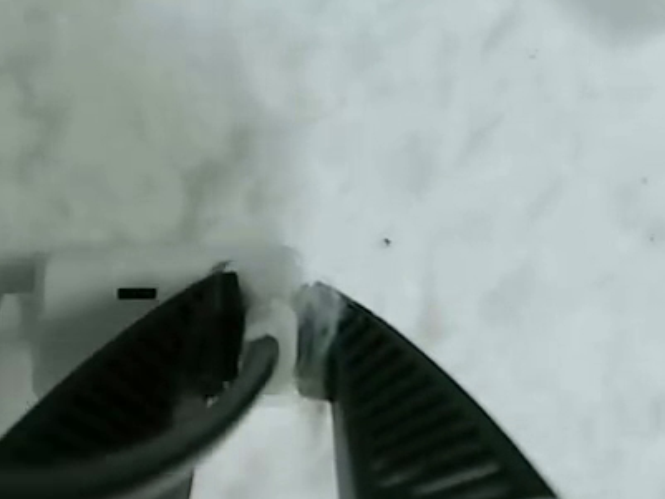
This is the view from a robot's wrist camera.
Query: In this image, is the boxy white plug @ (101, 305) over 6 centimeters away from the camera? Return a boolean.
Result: True
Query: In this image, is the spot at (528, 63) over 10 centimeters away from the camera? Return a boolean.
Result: True
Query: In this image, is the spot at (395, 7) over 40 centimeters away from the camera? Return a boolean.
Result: False
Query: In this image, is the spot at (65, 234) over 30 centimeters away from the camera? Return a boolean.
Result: False
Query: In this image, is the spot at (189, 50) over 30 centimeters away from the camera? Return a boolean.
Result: False
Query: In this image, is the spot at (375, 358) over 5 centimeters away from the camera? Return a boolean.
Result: True
